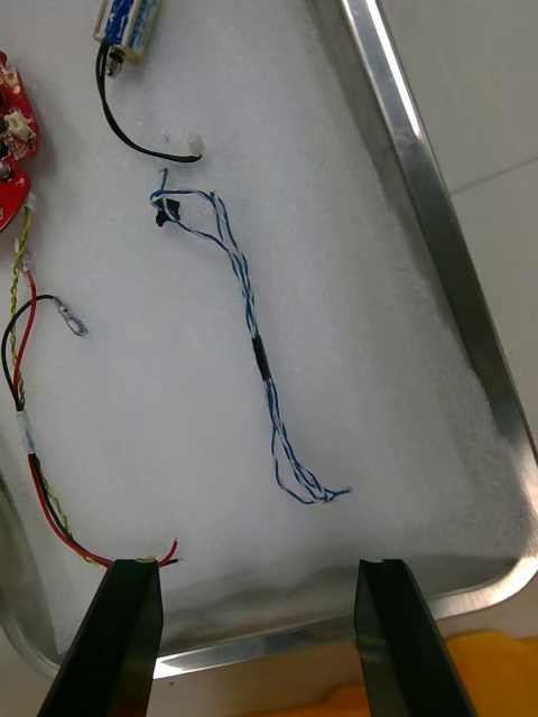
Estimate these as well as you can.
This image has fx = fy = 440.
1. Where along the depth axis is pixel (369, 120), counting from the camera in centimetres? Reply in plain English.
Looking through the camera, pixel (369, 120) is about 16.2 centimeters away.
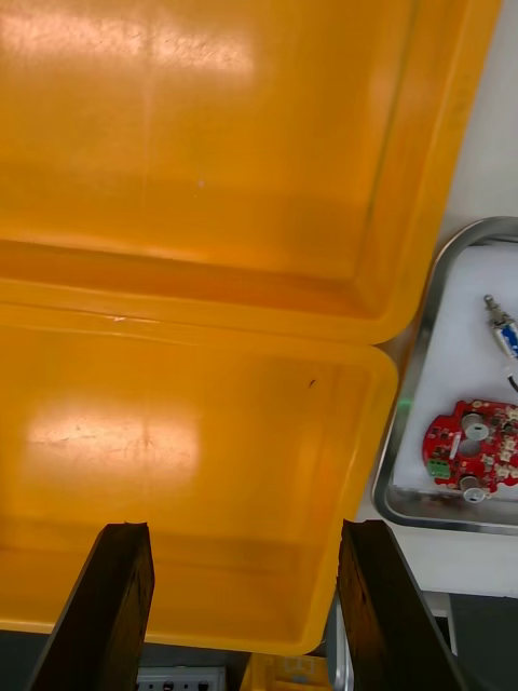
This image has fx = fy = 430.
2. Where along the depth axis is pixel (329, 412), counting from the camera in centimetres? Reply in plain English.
Looking through the camera, pixel (329, 412) is about 34.5 centimeters away.
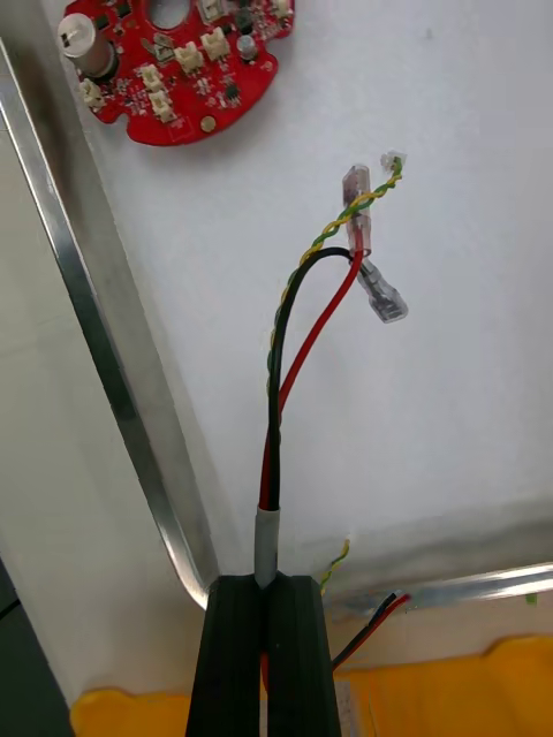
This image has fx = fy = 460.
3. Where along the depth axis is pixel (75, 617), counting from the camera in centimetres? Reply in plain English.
Looking through the camera, pixel (75, 617) is about 26.6 centimeters away.
